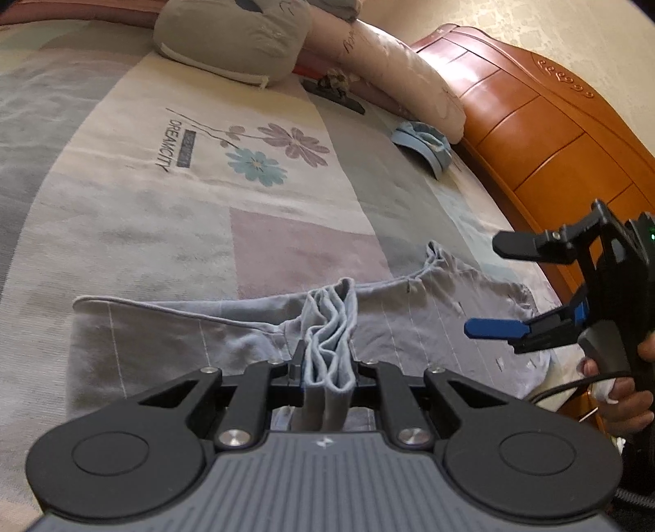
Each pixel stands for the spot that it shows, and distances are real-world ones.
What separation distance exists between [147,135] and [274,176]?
0.491 feet

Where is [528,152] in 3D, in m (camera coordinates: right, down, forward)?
(0.723, -0.440, 0.837)

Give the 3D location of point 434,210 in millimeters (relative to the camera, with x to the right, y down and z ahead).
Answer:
(195, -117, 509)

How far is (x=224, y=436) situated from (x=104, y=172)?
24.7 cm

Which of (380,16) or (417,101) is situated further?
(380,16)

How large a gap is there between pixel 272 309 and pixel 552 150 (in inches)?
43.09

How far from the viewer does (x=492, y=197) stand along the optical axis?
935mm

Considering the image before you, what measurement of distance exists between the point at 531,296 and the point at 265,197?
48.7 cm

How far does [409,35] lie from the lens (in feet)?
5.070

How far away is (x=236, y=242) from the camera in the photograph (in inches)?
9.32

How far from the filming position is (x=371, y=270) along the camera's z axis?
30.7cm

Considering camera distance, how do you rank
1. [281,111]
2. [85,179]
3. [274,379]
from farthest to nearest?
[281,111] > [85,179] > [274,379]

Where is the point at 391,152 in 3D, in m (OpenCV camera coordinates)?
(0.139, -0.255, 0.583)

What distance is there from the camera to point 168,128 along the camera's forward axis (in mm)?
278

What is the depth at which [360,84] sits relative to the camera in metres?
0.759

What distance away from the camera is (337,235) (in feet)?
1.032

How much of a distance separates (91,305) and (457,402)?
18.4 centimetres

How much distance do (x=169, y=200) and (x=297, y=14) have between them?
21.65 inches

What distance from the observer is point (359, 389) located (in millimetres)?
99

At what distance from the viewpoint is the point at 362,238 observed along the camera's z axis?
335 mm

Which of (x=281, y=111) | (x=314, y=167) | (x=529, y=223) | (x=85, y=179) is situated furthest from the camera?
(x=529, y=223)

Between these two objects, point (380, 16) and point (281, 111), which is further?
point (380, 16)
